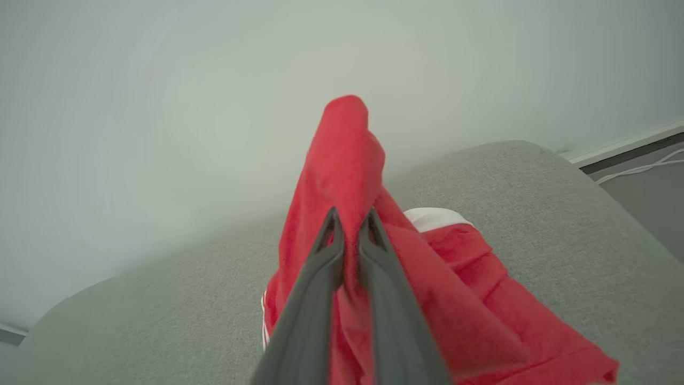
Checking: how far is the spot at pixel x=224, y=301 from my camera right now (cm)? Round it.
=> Approx. 30 cm.
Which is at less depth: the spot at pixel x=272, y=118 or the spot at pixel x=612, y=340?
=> The spot at pixel x=612, y=340.
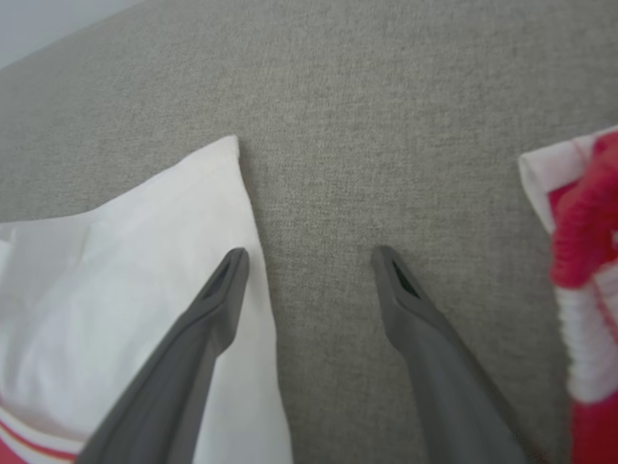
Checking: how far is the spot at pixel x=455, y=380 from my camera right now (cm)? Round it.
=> Approx. 6 cm.
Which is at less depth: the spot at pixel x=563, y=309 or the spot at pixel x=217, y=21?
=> The spot at pixel x=563, y=309.
